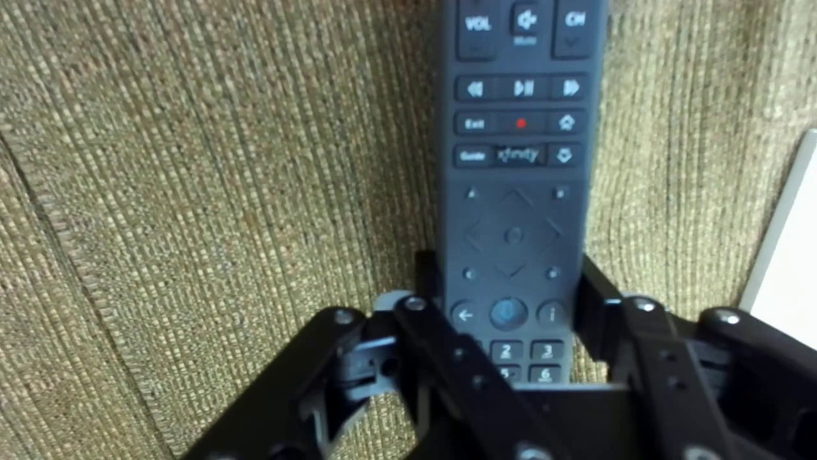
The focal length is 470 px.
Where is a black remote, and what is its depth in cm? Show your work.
Location: (517, 211)
Edges: (439, 189), (588, 192)
Size in the image = sqrt((588 - 439)^2 + (192 - 189)^2) = 149 px
Physical size ≈ 4.4 cm
Depth = focal length * physical size / size in the image = 470 * 4.4 / 149 = 13.9 cm
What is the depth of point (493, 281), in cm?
14.7
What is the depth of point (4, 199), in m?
0.147
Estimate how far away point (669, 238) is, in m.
0.180
